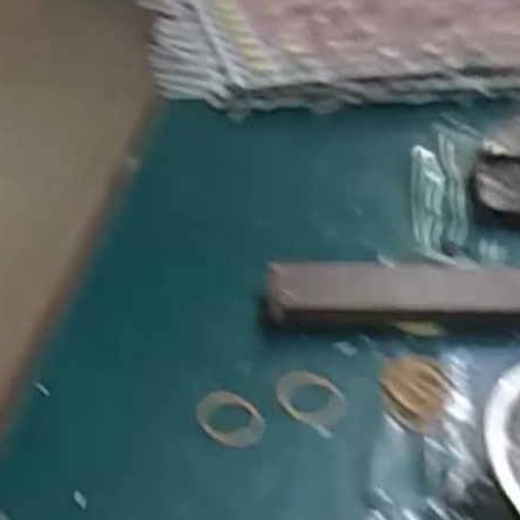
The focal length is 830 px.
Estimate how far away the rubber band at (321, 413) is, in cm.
42.4
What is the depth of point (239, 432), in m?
0.416
